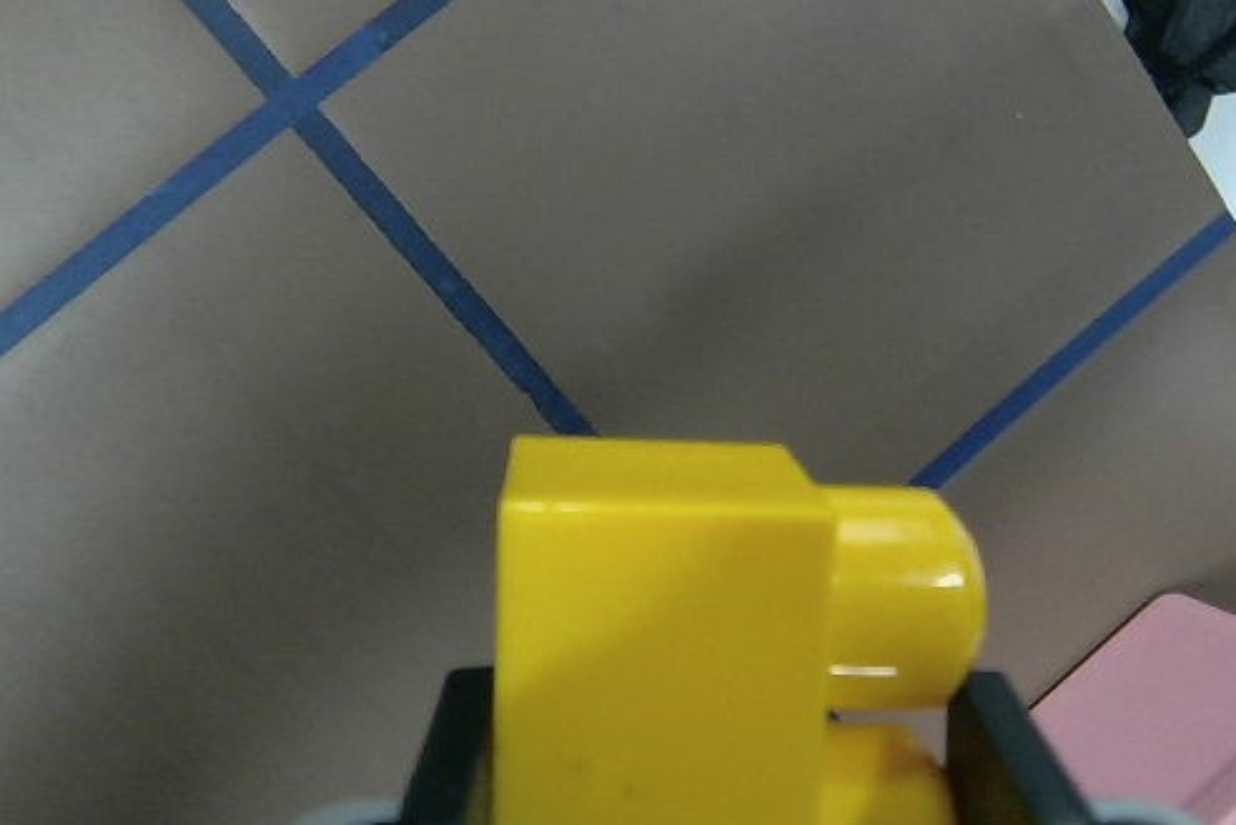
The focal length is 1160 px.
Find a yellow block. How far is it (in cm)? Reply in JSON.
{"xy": [700, 600], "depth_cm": 12.8}
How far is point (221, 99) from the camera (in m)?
0.350
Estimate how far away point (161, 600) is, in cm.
36.5
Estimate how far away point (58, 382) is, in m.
0.350
